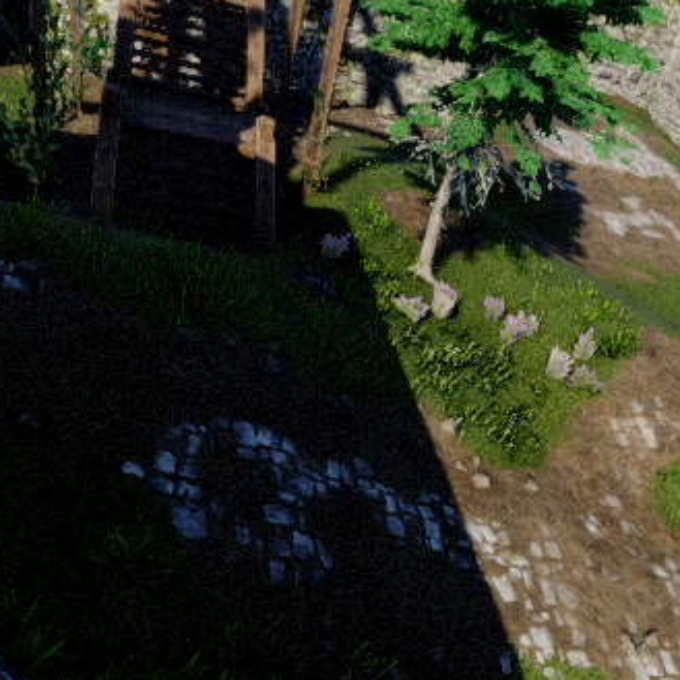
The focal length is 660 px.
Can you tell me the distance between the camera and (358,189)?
58.8ft

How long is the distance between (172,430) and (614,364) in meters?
10.3

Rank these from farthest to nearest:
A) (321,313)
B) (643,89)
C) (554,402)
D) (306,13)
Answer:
(643,89) > (306,13) > (554,402) > (321,313)

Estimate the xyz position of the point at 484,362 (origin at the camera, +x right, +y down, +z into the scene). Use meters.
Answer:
(2.98, 0.57, 13.53)

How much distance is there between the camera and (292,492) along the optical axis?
8207 mm

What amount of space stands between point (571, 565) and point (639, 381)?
5.88 metres

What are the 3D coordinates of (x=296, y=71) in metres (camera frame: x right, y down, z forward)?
(-1.43, -8.96, 25.09)

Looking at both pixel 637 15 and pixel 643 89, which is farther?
pixel 643 89

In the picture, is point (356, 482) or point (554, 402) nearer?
point (356, 482)

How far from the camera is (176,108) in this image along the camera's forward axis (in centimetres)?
1594

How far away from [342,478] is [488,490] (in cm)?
292

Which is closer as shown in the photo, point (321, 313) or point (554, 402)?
point (321, 313)

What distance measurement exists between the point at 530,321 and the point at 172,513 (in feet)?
33.9

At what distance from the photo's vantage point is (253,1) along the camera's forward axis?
18562 mm

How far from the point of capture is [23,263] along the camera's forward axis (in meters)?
8.73

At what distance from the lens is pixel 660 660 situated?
872cm

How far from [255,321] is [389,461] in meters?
2.96

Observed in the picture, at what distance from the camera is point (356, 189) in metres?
17.9

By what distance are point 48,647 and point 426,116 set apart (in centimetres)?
1122

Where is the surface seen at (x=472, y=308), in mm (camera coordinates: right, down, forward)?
(3053, -573, 15370)

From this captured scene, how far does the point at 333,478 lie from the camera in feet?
29.1

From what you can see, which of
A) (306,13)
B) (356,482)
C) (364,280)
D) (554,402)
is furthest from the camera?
(306,13)

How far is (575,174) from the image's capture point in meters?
27.1
